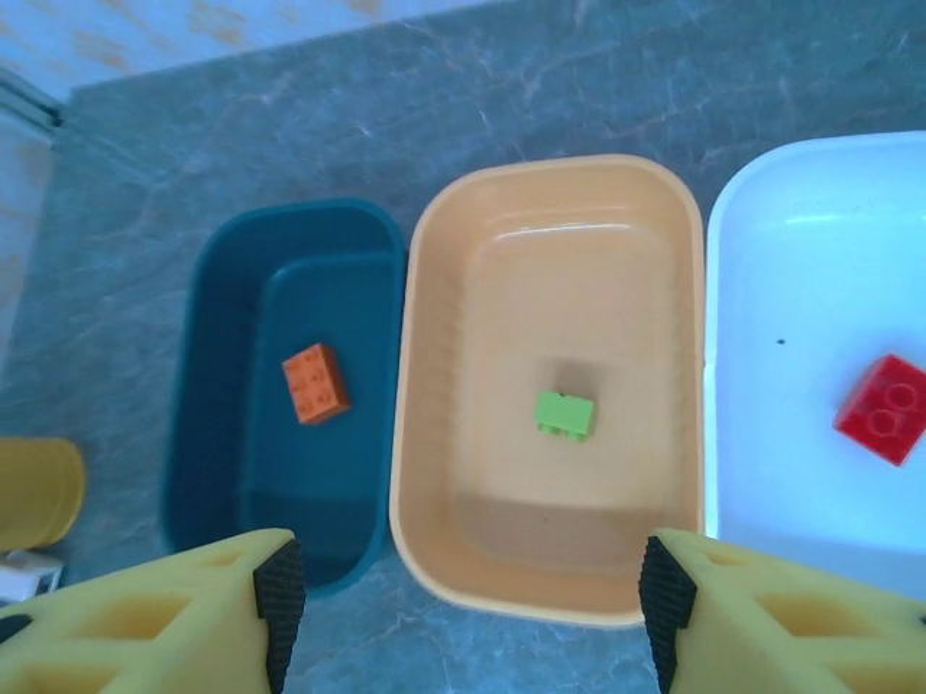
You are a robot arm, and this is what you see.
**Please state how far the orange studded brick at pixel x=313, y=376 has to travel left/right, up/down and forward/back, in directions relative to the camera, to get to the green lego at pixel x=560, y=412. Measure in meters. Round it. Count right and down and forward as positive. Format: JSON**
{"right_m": 0.16, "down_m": 0.02, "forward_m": -0.07}

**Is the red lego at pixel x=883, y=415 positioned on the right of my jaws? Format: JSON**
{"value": true}

